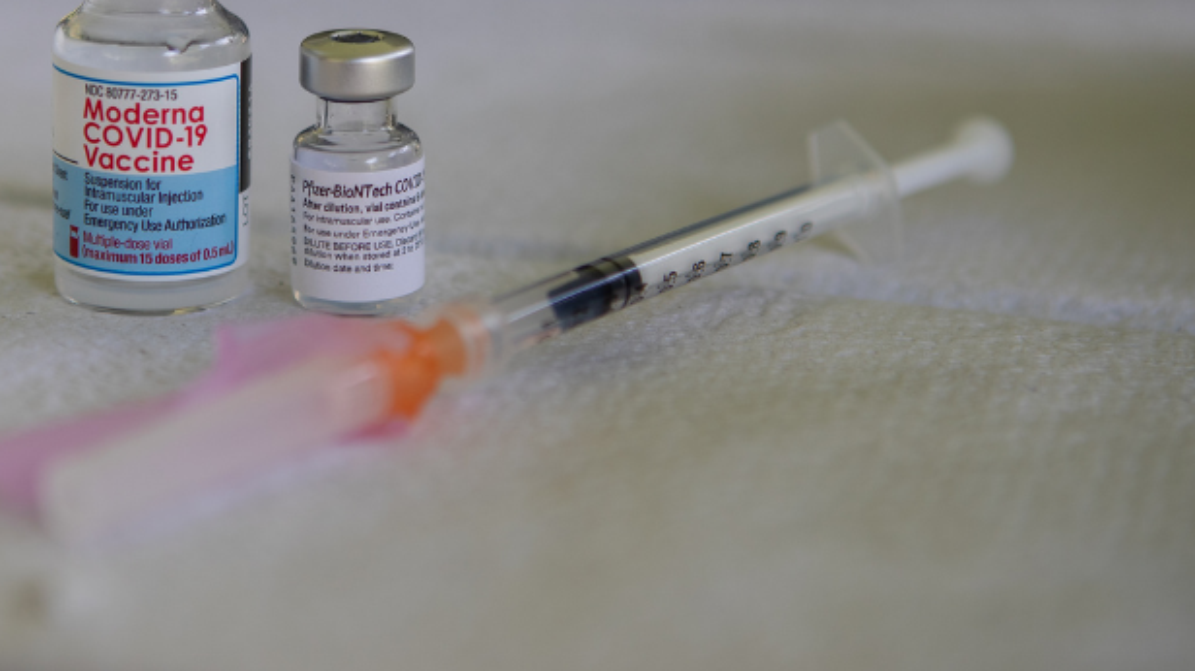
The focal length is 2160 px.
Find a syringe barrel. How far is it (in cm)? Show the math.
Pixel: (670, 262)
Edge pixels: (487, 332), (883, 185)
Span in the image = sqrt((883 - 487)**2 + (332 - 185)**2) = 422 px
True span ~ 5.3 cm
Depth = focal length * true span / span in the image = 2160 * 5.3 / 422 = 27.1 cm
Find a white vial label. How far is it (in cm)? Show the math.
Pixel: (150, 171)
Edge pixels: (134, 72), (163, 280)
Span in the image = sqrt((163 - 134)**2 + (280 - 72)**2) = 210 px
True span ~ 2.5 cm
Depth = focal length * true span / span in the image = 2160 * 2.5 / 210 = 25.7 cm
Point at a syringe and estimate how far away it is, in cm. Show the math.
Pixel: (429, 351)
Edge pixels: (2, 499), (1011, 142)
Span in the image = sqrt((1011 - 2)**2 + (499 - 142)**2) = 1070 px
True span ~ 11.8 cm
Depth = focal length * true span / span in the image = 2160 * 11.8 / 1070 = 23.8 cm
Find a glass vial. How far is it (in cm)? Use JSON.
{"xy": [152, 109], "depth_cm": 25.6}
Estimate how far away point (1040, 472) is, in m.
0.236
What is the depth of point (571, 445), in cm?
24.0
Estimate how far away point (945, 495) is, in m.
0.231
